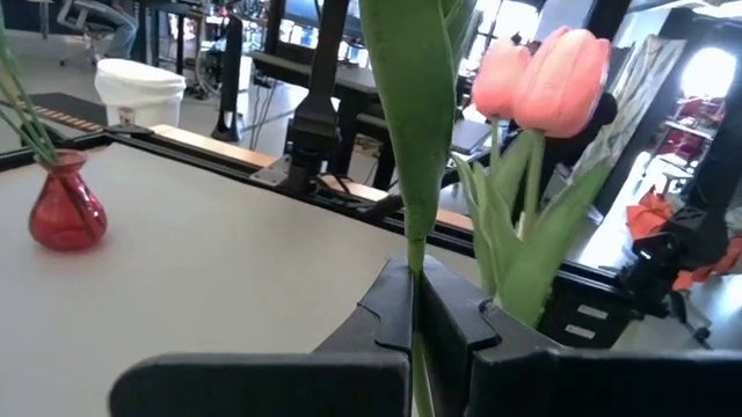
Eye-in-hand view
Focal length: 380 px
1. From the camera's view, a person staring at the leaf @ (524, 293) hears 'look at the red vase'. Which way do they turn, left or right?
left
2. Trimming the image from the top edge downward, which of the red vase or the leaf stays visible longer?
the leaf
3. Claim one: the red vase sits left of the leaf. Claim two: the red vase sits right of the leaf. Which claim is true, the second claim or the first claim?
the first claim
4. A rangefinder aimed at the leaf accidentally measured the red vase instead. Is the resulting reading for the leaf too high or too low?
too high
